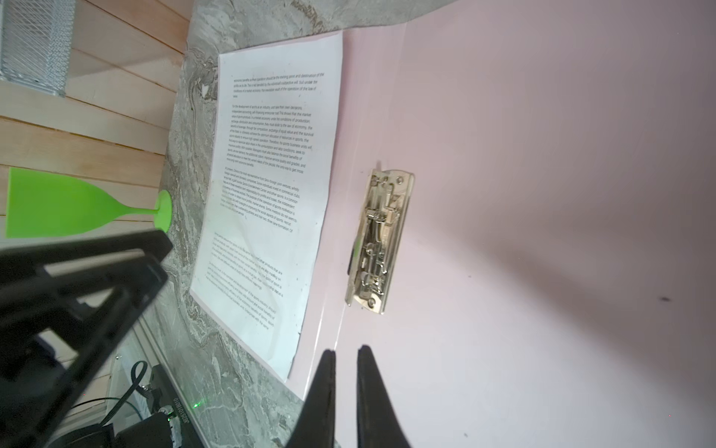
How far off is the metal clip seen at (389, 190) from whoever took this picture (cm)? 18.5 cm or so.
